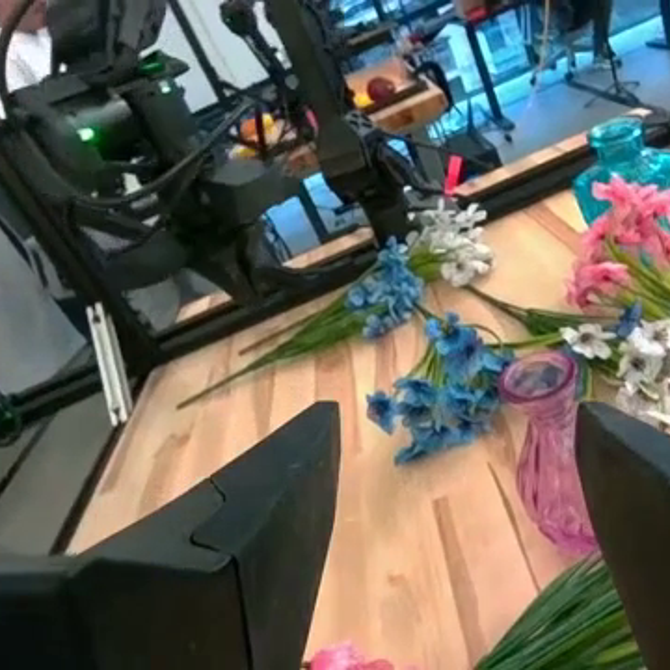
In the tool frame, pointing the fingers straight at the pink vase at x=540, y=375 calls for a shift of 2 in to the right and 3 in down.
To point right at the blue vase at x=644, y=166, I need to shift 7 in to the right and 0 in up.
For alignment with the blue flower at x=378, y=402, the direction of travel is left.
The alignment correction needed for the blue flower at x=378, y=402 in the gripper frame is 1 in to the left and 6 in down.
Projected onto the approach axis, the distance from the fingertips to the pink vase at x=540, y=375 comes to 7 in.
